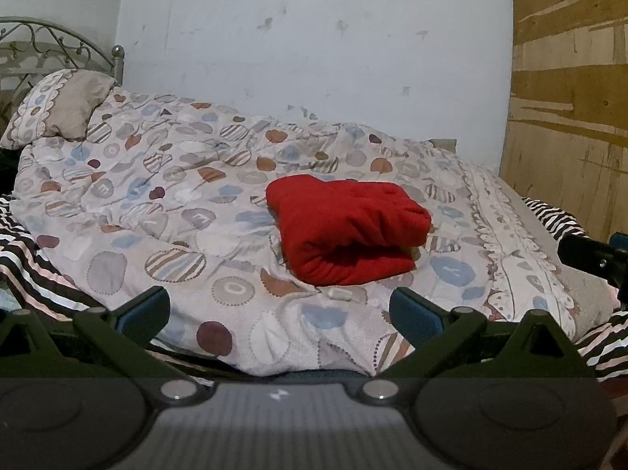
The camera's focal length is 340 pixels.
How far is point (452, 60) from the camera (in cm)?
150.6
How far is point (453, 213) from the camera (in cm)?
66.9
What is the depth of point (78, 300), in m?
0.40
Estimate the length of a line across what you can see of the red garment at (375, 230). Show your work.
True size ≈ 18.6 cm
Edges: (279, 230), (429, 230)
Apparent size = 429 - 279 = 150 px
